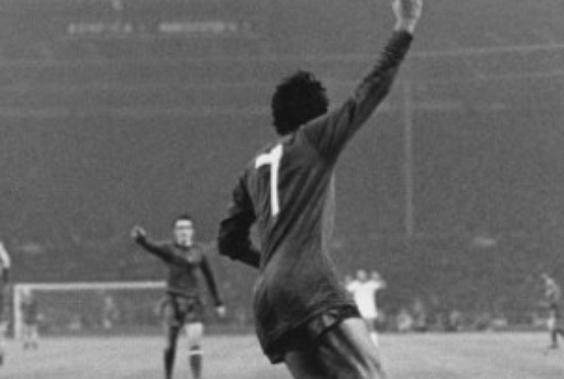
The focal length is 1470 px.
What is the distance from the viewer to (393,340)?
139ft

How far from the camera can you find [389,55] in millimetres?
7595

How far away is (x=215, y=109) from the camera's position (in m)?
63.1

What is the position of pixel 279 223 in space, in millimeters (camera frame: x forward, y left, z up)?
(7835, 15, -179)

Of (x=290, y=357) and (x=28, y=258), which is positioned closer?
(x=290, y=357)

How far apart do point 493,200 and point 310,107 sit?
167ft

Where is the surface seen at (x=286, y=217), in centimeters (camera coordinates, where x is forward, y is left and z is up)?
(781, -2, -15)

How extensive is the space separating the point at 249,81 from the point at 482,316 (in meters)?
15.6

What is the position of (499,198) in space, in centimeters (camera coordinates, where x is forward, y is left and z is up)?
(5828, -860, -38)

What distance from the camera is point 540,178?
2322 inches

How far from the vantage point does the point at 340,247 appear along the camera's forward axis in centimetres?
5645

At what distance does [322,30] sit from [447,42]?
5.13m

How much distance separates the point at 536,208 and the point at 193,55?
15.2 meters

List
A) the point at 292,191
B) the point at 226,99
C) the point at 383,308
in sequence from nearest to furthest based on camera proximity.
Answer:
the point at 292,191
the point at 383,308
the point at 226,99

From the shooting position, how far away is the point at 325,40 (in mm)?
61034

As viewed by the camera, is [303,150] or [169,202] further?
[169,202]

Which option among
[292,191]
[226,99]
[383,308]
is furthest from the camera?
[226,99]

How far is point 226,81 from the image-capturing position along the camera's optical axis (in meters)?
61.3

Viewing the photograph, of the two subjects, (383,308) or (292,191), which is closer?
(292,191)

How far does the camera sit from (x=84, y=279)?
55.5 meters

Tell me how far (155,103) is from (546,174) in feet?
55.0

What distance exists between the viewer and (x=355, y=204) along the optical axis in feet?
196

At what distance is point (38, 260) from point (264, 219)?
49.3 meters
